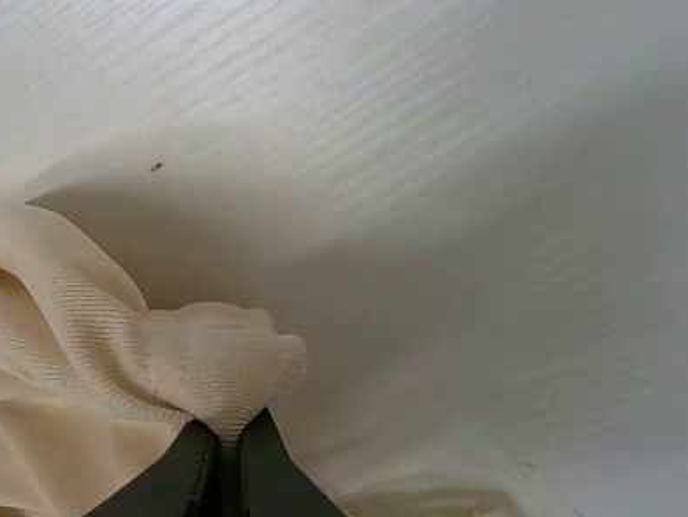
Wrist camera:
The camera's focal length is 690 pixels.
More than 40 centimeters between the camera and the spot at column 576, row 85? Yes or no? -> no
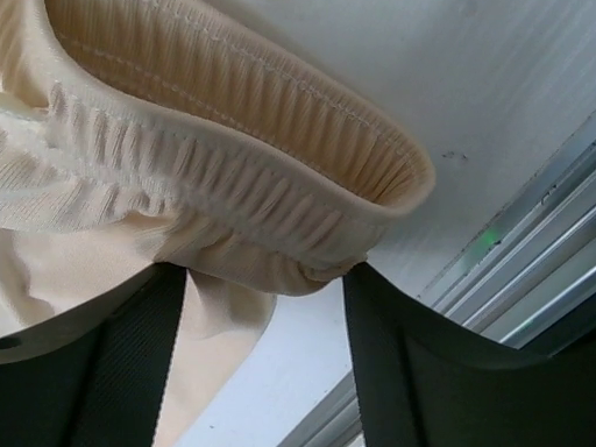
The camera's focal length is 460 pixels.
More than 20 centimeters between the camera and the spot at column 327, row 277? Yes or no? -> no
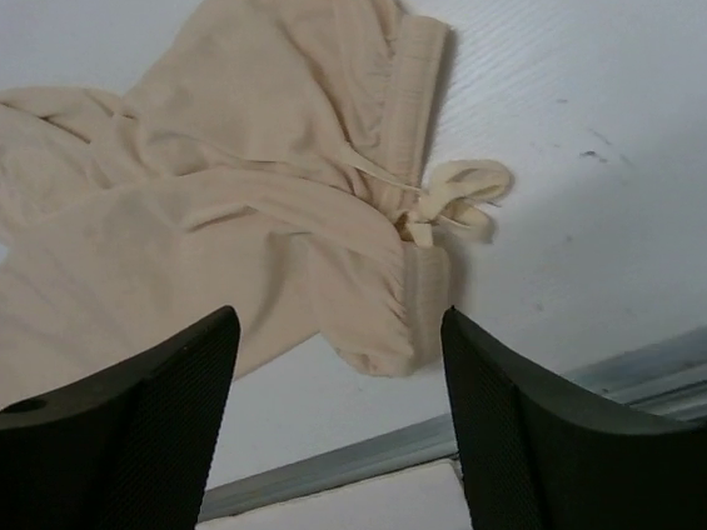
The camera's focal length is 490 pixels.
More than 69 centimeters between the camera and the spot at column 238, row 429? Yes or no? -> no
